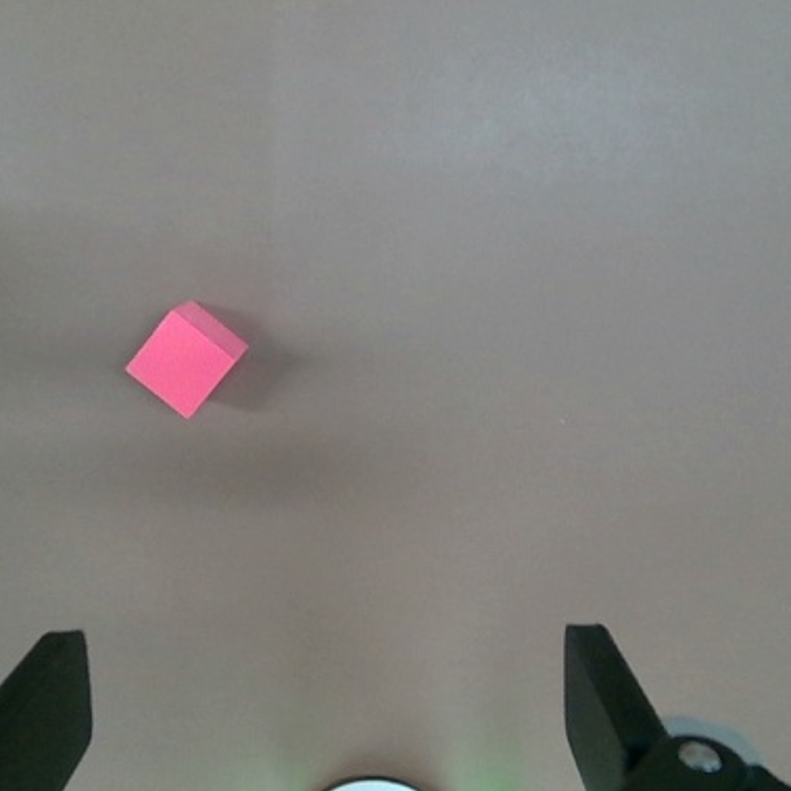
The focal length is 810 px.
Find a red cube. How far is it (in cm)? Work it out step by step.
Location: (186, 360)
Edge pixels: (154, 396), (216, 320)
Apparent span = √((216 − 154)² + (396 − 320)²) = 98 px
Physical span ≈ 7.5 cm
Depth = focal length × physical span ÷ apparent span = 810 × 7.5 ÷ 98 = 62.0 cm
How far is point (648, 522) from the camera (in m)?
0.679
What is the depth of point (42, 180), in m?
0.640
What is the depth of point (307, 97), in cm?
62.6
